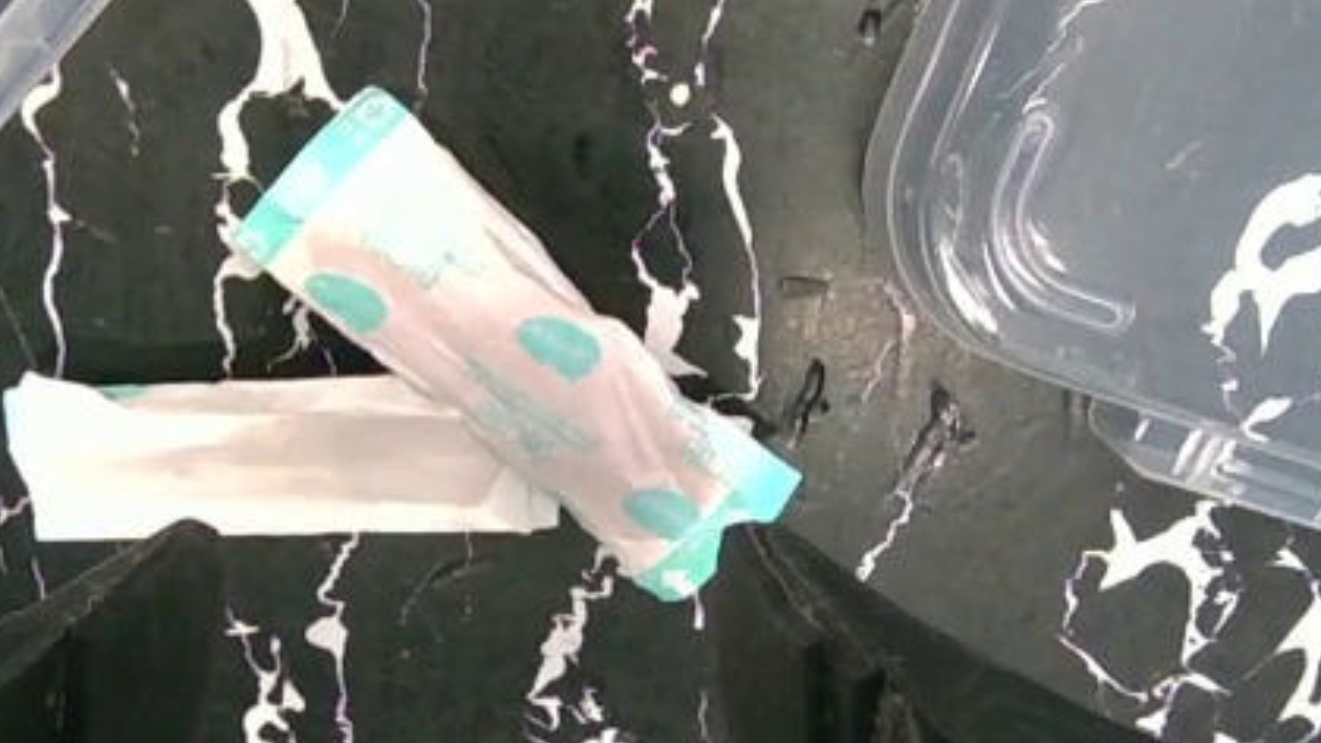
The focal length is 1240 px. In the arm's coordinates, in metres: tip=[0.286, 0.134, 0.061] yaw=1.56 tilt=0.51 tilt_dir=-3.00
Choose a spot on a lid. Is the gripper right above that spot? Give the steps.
Lid: pixel (1206, 168)
Where the gripper would land: (492, 428)
Gap right in the image ≈ 0.102 m
Gap up in the image ≈ 0.038 m
Image right, in the arm's axes = (cos(yaw), sin(yaw)) = (cos(1.56), sin(1.56)) = (0.011, 1.000)
Image up, in the arm's axes = (-sin(yaw), cos(yaw)) = (-1.000, 0.011)
Move = gap right × image right + gap up × image up = 0.102 × (0.011, 1.000) + 0.038 × (-1.000, 0.011) = (-0.037, 0.102) m
Goal = tip + move = (0.286, 0.134) + (-0.037, 0.102) = (0.249, 0.236) m
Length of the move = √((-0.037)² + 0.102²) = 0.109 m
Lined up (within 0.02 m)? 0.109 ≥ 0.02, so no
